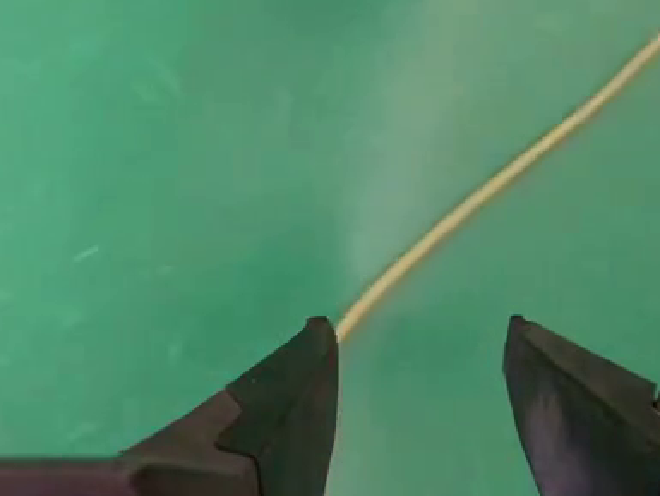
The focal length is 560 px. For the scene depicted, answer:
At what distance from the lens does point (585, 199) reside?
0.18 meters

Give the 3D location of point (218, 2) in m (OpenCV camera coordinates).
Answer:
(-0.035, -0.077, 0.178)

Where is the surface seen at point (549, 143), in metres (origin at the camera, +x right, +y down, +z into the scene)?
(0.074, -0.035, 0.182)

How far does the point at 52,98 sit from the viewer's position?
0.18 meters

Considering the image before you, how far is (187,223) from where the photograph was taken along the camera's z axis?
6.98 inches

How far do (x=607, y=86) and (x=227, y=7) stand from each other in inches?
5.10

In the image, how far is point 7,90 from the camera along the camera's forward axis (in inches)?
6.92

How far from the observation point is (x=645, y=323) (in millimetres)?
183

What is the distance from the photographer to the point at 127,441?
17.6 cm

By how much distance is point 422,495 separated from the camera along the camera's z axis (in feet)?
0.59

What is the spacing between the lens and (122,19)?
17.7 cm

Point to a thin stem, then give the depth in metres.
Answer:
[504, 175], 0.181 metres

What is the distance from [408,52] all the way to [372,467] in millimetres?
136

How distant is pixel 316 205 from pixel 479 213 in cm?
5.4

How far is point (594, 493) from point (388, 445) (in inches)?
4.51
